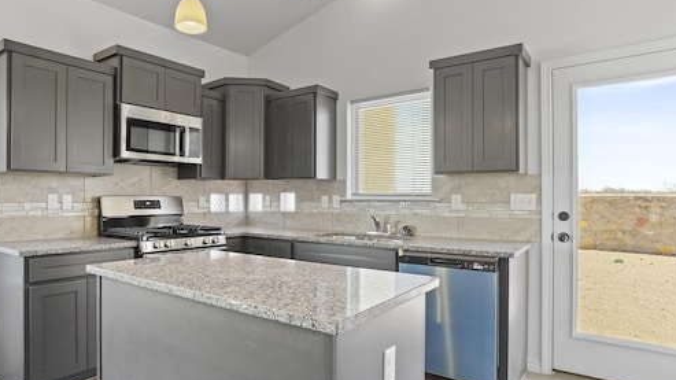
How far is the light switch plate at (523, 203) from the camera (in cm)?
334.2
